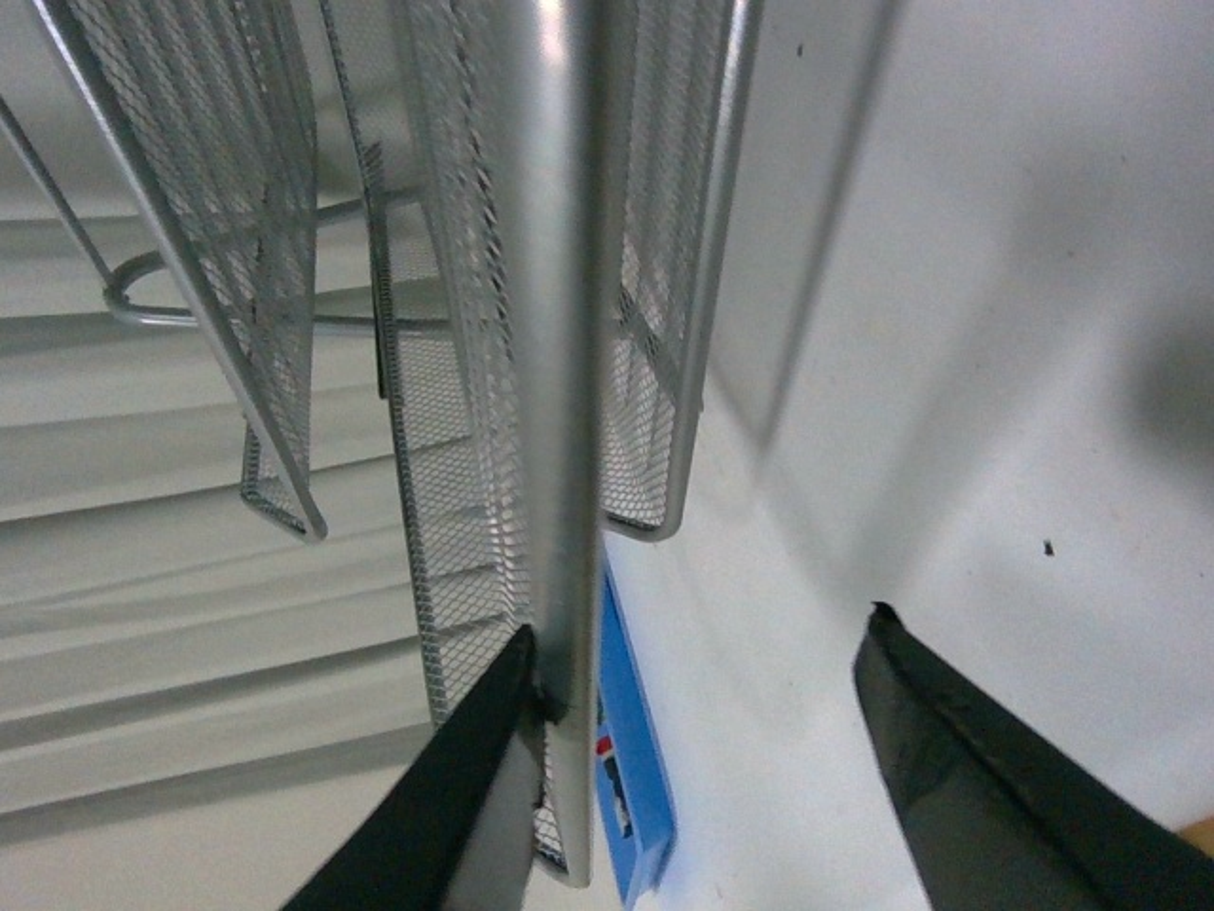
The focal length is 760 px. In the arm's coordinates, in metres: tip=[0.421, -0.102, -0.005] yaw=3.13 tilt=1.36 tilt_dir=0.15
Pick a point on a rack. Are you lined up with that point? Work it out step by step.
Rack: pixel (571, 285)
Going straight down, the gripper lands at: (1186, 549)
Error right in the image ≈ 0.005 m (measured in the arm's xy plane; from this camera angle, the point appears left of the landing spot)
Error up in the image ≈ 0.054 m
Image right, in the arm's axes = (cos(yaw), sin(yaw)) = (cos(3.13), sin(3.13)) = (-1.000, 0.012)
Image up, in the arm's axes = (-sin(yaw), cos(yaw)) = (-0.012, -1.000)
Move = error right · image right + error up · image up = 0.005 · (-1.000, 0.012) + 0.054 · (-0.012, -1.000) = (-0.006, -0.054) m
New position = tip + move = (0.421, -0.102) + (-0.006, -0.054) = (0.415, -0.156) m
Length of the move = √((-0.006)² + (-0.054)²) = 0.054 m
Lined up (within 0.02 m)? 0.054 ≥ 0.02, so no
